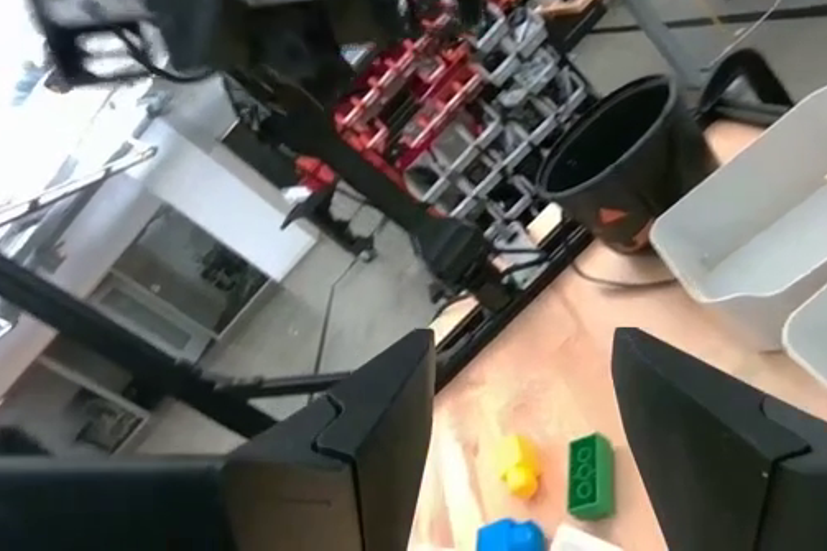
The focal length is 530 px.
> For a 2 centimeters opening, is the green block near (591, 459) narrow enough?
No.
> How far does the green block near (591, 459) extend at its longest? Answer in a sentence.
The actual length of the green block near (591, 459) is close to 6.9 centimeters.
